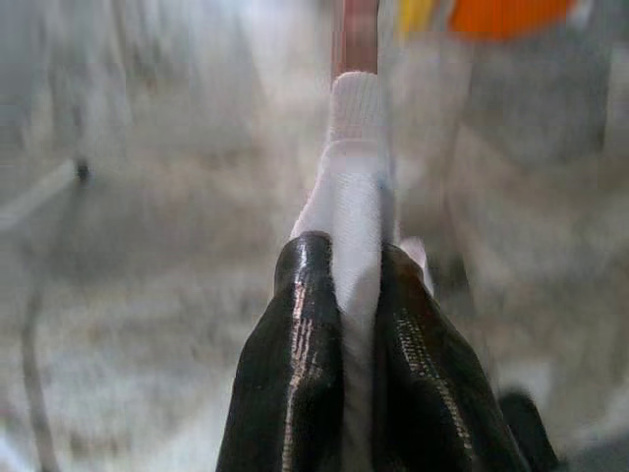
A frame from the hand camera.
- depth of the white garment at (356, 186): 8 cm
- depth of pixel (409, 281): 7 cm
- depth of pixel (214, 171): 83 cm
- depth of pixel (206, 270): 75 cm
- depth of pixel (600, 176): 86 cm
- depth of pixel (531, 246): 77 cm
